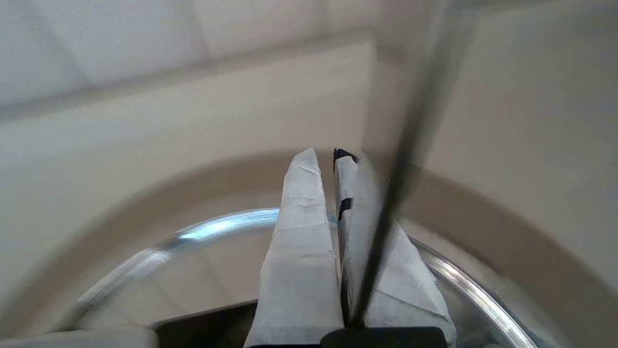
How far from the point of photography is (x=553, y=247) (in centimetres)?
16.7

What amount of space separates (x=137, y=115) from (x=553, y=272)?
246 mm

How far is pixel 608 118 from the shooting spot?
21.0 cm

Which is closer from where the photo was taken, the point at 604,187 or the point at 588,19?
the point at 604,187

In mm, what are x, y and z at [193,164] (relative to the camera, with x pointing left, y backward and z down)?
(70, -208, -6)

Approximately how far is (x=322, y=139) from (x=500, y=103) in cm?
11.7

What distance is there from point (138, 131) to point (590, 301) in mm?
258

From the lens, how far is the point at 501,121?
21.5 centimetres

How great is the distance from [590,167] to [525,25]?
0.125 meters

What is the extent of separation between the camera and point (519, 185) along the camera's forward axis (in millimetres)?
189

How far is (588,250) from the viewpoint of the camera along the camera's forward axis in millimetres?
165

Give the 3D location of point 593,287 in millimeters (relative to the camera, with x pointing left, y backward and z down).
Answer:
(-125, -154, 50)

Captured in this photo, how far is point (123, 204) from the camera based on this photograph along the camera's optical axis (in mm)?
194

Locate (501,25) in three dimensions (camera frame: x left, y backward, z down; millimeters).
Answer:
(-142, -258, -110)

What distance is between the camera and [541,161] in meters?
0.197

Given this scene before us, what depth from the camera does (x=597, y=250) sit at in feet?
0.539

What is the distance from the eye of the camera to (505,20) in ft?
0.852

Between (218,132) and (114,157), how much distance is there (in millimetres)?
67

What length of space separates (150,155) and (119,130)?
1.21 inches
